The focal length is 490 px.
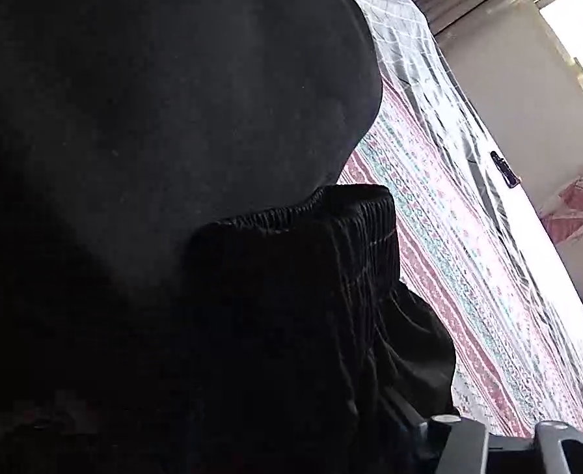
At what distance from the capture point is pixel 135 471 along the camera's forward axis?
0.07 meters

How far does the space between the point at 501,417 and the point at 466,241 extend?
23.0cm

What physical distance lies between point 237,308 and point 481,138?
4.162 feet

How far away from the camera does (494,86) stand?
2.17 m

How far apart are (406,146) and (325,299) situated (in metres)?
0.47

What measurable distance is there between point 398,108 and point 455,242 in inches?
8.40

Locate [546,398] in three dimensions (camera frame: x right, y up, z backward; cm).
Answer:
(31.7, -19.4, -52.1)

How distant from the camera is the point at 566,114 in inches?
81.17

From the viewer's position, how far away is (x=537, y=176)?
219.3cm

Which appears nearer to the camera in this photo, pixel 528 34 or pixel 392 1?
pixel 392 1

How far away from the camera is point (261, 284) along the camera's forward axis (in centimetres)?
10.5

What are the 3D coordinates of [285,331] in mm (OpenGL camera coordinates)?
(-1, -20, -104)

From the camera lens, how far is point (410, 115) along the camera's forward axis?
0.65 m

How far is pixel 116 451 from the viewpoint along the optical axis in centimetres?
7.8

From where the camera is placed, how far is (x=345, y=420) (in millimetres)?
100

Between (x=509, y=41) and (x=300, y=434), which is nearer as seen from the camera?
(x=300, y=434)

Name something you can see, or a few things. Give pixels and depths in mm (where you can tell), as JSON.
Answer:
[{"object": "gathered waistband", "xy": [303, 229]}, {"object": "pants", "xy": [283, 326], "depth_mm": 104}]

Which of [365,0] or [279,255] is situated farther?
[365,0]
